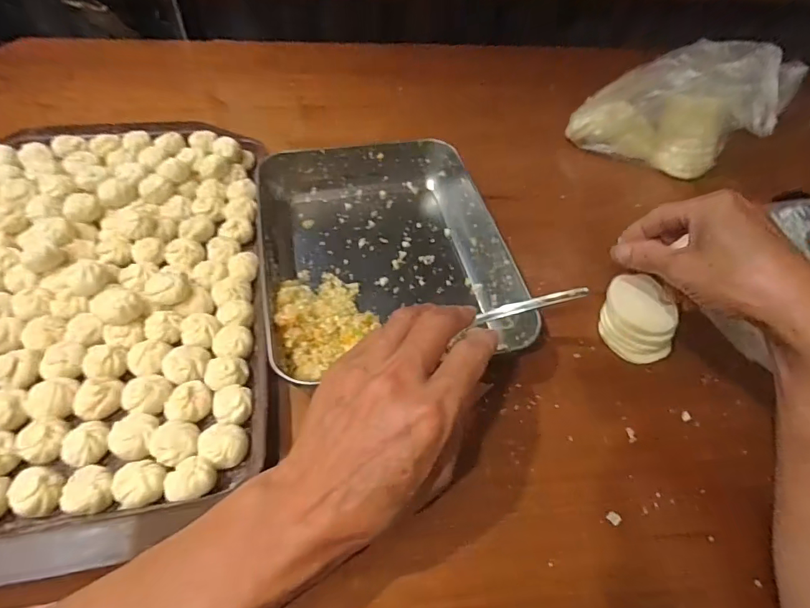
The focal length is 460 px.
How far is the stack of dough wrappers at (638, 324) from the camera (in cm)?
38.5
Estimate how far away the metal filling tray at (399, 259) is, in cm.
39.8
